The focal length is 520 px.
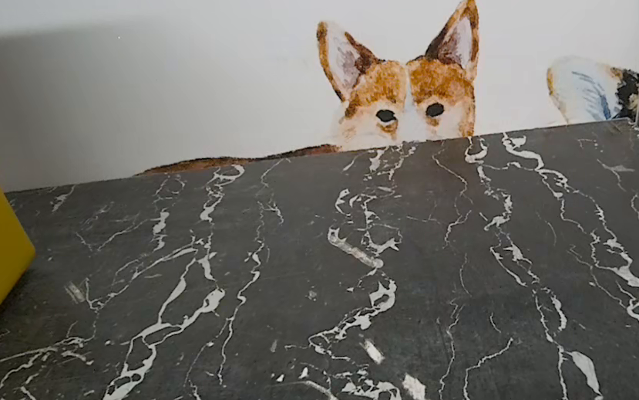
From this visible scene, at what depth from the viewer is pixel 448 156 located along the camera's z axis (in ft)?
1.458

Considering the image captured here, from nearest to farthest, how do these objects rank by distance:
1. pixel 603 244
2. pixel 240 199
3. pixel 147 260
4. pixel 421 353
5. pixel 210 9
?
pixel 421 353 < pixel 603 244 < pixel 147 260 < pixel 240 199 < pixel 210 9

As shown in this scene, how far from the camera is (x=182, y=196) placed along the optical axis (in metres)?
0.469

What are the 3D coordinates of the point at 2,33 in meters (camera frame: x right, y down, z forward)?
(-0.237, -0.118, 0.512)

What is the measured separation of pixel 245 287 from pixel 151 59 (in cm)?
24.2

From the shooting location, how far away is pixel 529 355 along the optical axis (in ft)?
0.805

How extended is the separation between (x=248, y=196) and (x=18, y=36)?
0.722 ft

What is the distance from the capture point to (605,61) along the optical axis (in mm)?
462

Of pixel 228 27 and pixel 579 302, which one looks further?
pixel 228 27

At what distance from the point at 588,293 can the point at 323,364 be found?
15.5 centimetres

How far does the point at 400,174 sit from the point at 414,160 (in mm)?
26

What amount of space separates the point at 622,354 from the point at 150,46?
1.430ft

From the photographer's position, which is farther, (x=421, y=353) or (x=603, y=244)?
(x=603, y=244)

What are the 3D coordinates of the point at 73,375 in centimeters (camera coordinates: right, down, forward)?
(-12.4, 8.9, 31.3)

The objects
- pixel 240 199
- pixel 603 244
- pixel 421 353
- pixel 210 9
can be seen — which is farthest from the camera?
pixel 210 9

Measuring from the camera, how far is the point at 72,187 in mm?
523

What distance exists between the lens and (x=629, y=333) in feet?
0.784

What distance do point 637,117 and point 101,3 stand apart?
481mm

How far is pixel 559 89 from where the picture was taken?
0.475m

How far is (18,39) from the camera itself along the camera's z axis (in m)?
0.513

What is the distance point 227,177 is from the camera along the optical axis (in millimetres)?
484

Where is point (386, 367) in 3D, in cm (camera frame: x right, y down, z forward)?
(3.5, 8.1, 26.3)

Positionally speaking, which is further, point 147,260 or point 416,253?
point 147,260
